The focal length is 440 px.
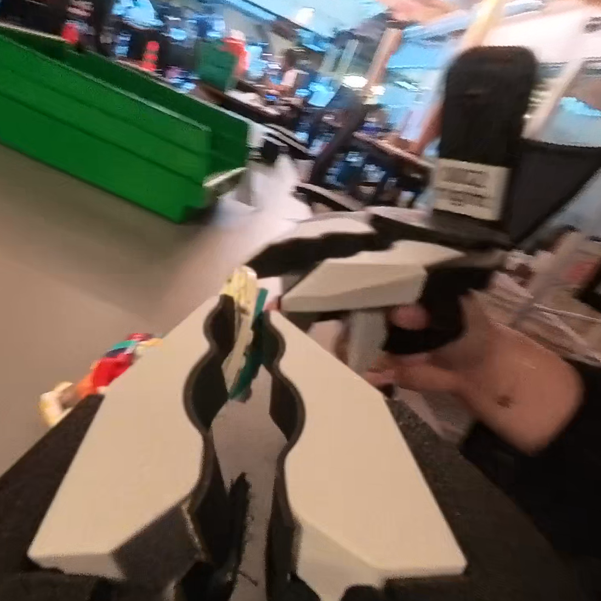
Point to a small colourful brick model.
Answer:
[105, 371]

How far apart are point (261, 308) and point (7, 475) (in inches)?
3.55

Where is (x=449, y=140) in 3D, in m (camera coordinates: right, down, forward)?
(0.077, -0.083, 0.267)

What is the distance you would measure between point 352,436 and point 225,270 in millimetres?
359

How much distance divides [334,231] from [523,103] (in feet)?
0.344

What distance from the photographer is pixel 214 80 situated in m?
3.872

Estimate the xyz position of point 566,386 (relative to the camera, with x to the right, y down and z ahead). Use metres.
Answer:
(0.165, 0.058, 0.301)

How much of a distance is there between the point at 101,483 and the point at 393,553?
0.158 feet

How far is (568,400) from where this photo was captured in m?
0.298

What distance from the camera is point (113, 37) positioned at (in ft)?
16.066

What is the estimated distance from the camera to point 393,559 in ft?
0.205

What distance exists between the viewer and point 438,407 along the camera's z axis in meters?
0.364

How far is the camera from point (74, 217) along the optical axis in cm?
38.9

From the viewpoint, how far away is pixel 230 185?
58.0 centimetres

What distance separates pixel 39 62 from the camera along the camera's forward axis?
16.73 inches
